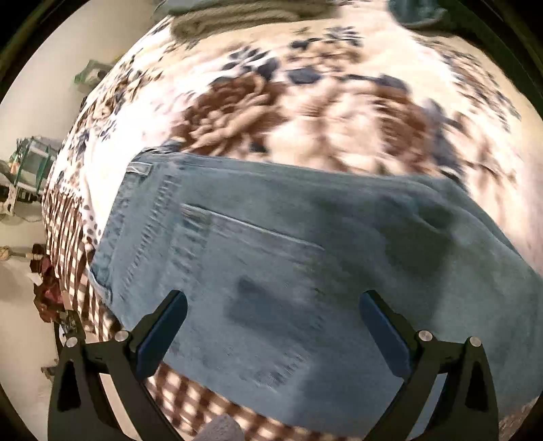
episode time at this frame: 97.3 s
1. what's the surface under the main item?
It's a soft floral-print cloth in cream, brown and blue, probably a bed cover.
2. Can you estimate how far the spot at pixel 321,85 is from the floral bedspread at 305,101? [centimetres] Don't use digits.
three centimetres
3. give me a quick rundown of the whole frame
A blue-grey denim garment is spread over a floral-print fabric, with two black gripper fingers reaching in from the bottom edge. More folded fabric sits at the top, one piece tan-grey and one dark teal. Some cluttered items are visible off to the left, below the edge of the fabric.
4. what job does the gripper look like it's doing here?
It looks like it's handling or folding a piece of blue-grey denim clothing.
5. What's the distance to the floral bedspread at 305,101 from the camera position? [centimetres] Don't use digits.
nineteen centimetres
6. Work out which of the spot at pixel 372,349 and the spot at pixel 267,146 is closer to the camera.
the spot at pixel 372,349
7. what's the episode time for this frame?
The episode time is 97.3 s.
